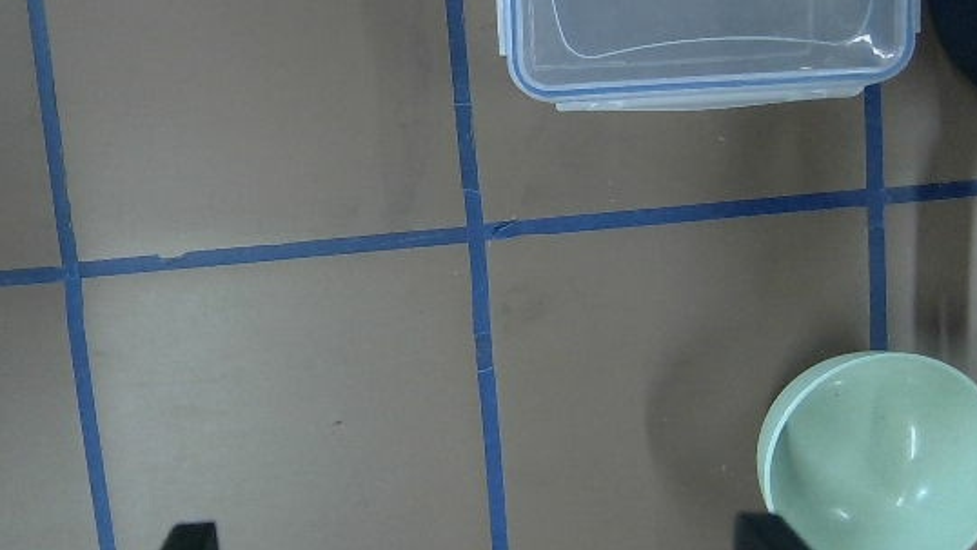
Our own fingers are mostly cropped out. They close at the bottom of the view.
Fingertips: closer than 30 centimeters to the green bowl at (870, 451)?
=> no
